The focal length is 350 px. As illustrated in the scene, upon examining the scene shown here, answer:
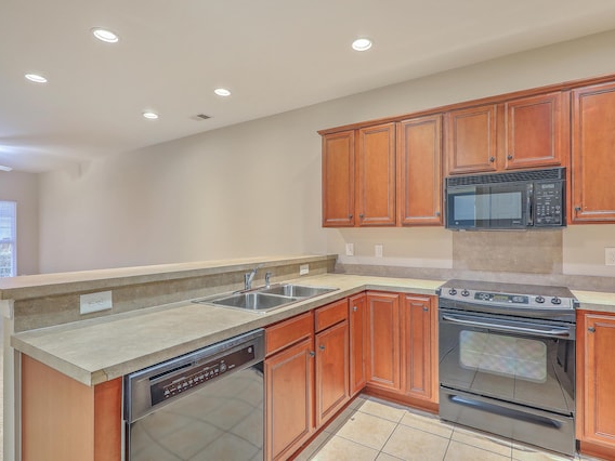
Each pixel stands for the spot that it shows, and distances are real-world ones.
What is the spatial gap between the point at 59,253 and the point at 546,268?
8445mm

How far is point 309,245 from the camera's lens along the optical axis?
3.82 metres

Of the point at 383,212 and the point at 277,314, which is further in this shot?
the point at 383,212

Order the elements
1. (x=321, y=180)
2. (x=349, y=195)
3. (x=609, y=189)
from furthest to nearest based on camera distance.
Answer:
(x=321, y=180)
(x=349, y=195)
(x=609, y=189)

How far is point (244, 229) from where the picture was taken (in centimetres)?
440

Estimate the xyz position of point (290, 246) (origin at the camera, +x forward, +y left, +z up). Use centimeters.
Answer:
(398, 19, -18)

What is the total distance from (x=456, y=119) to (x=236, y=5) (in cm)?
173

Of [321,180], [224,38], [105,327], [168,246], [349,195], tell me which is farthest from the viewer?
[168,246]

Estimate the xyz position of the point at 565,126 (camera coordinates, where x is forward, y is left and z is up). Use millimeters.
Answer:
(2239, -1703, 689)

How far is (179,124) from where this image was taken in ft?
14.9

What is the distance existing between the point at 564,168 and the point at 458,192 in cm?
66

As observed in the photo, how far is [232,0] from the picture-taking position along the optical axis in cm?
212

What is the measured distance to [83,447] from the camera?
1.19 metres

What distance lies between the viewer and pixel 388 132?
2929 millimetres

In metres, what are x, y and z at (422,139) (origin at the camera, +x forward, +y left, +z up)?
(2.77, -0.93, 0.74)

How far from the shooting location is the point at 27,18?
231cm

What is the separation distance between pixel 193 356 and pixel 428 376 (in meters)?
1.81

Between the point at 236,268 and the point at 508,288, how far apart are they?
1.95 metres

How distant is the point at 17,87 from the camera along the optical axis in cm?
336

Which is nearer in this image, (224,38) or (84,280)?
(84,280)

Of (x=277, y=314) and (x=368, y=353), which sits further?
(x=368, y=353)

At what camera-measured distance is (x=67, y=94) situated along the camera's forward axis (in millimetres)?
3547

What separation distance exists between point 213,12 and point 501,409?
10.4ft
